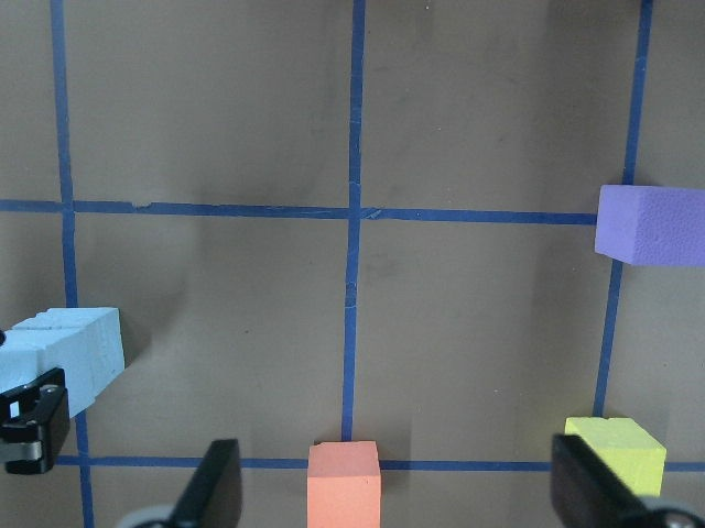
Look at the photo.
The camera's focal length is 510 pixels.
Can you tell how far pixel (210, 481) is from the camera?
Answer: 12.1 centimeters, roughly.
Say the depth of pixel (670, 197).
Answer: It's about 38.3 centimeters away.
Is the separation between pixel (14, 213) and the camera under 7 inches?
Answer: no
